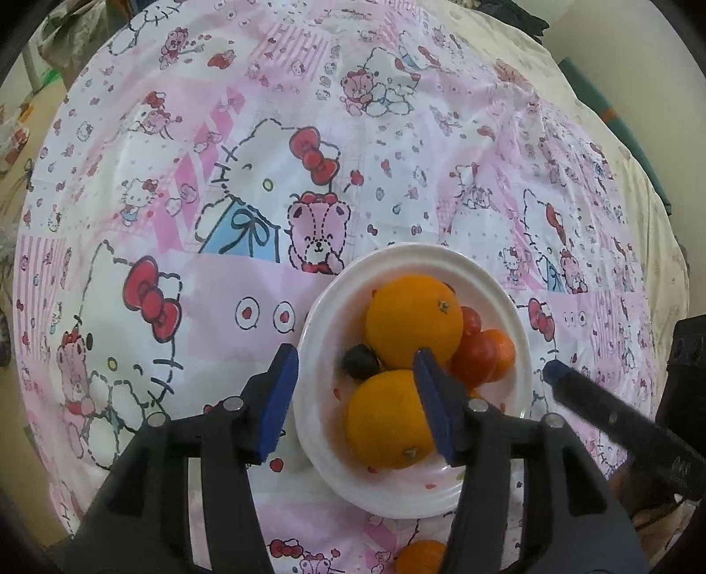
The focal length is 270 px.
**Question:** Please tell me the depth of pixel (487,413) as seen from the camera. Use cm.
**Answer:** 6.8 cm

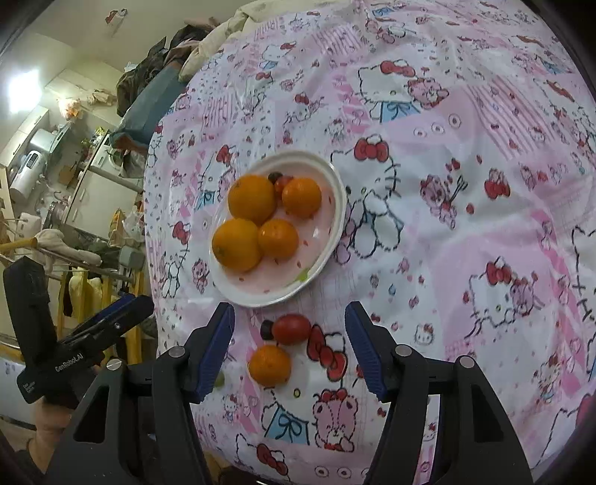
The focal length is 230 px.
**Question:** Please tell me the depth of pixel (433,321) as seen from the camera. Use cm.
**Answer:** 14.4 cm

